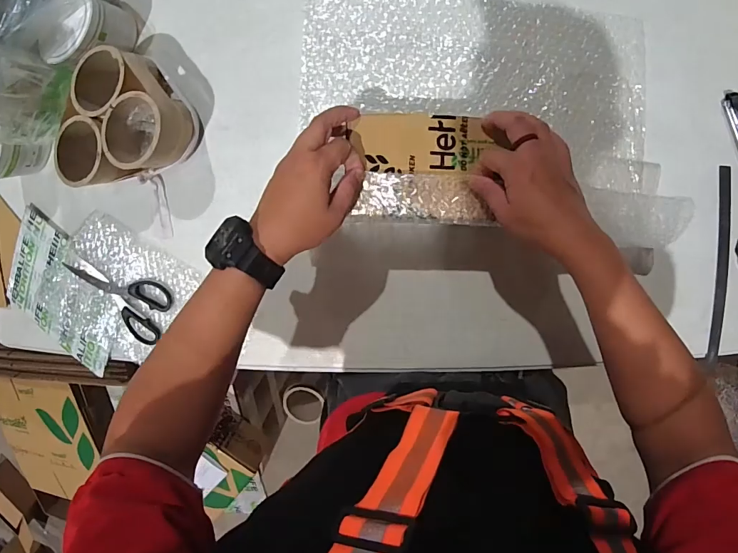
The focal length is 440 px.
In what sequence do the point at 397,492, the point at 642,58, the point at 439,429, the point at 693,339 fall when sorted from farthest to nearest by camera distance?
the point at 693,339
the point at 642,58
the point at 439,429
the point at 397,492

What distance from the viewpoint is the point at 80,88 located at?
40.8 cm

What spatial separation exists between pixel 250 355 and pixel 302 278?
13.3 centimetres

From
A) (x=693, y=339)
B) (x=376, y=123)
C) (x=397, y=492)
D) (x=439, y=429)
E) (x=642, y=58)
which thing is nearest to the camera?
(x=397, y=492)

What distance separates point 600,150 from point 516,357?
296 mm

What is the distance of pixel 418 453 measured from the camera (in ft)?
0.98

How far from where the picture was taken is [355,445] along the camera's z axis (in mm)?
384

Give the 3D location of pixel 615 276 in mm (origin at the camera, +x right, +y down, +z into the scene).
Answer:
(195, -1, 309)

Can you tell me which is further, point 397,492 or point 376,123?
point 376,123

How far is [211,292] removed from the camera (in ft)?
1.14

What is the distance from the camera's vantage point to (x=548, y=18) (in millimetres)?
450

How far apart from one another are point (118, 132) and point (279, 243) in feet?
0.91

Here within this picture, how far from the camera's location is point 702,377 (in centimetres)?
27.0

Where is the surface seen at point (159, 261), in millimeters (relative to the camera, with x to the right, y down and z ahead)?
(-294, -22, 563)

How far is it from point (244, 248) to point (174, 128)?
0.22 m

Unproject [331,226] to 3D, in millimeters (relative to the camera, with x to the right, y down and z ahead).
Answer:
(-32, -42, 372)

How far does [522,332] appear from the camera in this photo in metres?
0.54

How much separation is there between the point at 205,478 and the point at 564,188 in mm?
784

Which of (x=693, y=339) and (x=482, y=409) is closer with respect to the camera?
(x=482, y=409)

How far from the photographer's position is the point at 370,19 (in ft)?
1.53

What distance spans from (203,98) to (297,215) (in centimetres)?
28.7

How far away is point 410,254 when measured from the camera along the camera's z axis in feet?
1.75
